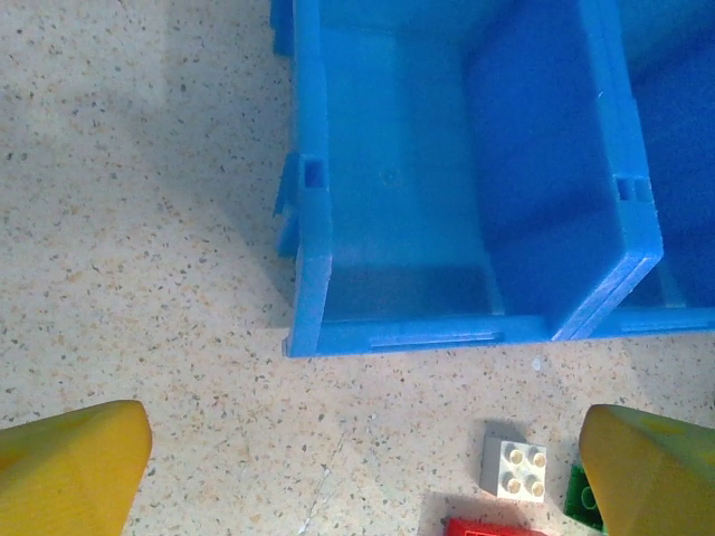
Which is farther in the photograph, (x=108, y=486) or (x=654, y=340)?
(x=654, y=340)

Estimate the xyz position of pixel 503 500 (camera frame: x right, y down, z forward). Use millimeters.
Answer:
(91, 145, 268)

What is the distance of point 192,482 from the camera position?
22.6 cm

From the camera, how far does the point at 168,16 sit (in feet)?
0.895

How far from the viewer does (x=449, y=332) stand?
221mm

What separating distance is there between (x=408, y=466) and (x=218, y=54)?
282mm

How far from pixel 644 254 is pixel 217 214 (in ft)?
0.726

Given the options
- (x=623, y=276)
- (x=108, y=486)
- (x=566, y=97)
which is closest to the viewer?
(x=108, y=486)

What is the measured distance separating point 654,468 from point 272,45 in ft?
0.990

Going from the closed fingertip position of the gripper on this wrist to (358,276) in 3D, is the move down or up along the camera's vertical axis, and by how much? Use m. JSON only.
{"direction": "up", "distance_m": 0.029}

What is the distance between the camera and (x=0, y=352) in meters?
0.216

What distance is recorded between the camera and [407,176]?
291 millimetres

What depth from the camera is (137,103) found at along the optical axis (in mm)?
257

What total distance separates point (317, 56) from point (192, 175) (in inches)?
4.90

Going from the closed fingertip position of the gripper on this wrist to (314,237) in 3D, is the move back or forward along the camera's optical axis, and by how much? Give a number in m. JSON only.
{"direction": "forward", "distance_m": 0.060}

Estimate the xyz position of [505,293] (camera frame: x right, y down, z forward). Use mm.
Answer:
(94, 16, 276)

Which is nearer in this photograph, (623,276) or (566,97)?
(623,276)

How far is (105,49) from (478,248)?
0.264m

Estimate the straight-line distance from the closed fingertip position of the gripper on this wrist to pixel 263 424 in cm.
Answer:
16.6

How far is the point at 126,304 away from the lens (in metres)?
0.235

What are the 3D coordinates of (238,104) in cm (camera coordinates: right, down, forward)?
(-7.5, -10.3, 27.4)

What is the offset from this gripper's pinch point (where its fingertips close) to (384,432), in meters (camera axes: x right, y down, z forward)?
(0.015, 0.064, 0.165)

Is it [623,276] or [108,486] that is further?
[623,276]

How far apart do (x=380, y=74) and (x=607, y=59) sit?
0.144m

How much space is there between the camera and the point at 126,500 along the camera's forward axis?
86mm

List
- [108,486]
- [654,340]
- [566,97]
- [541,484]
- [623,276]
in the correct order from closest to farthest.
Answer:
[108,486] → [623,276] → [566,97] → [541,484] → [654,340]

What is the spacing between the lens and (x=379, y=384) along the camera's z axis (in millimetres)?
262
